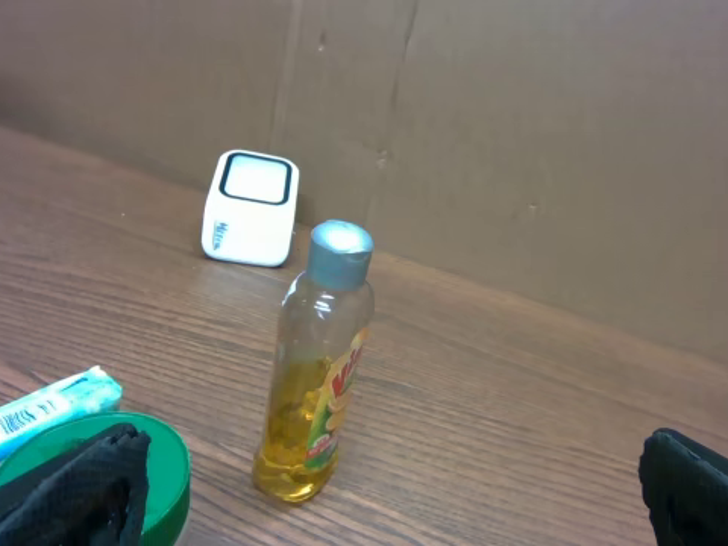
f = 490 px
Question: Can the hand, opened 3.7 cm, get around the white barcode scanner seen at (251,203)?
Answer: no

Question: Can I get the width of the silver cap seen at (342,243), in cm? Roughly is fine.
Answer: about 3 cm

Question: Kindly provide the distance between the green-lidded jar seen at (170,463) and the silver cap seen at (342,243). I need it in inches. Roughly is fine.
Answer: about 5 in

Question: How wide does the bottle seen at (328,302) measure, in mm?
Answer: about 41 mm

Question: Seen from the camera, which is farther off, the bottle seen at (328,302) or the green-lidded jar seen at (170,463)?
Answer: the bottle

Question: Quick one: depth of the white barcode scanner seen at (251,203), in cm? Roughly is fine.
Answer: about 51 cm

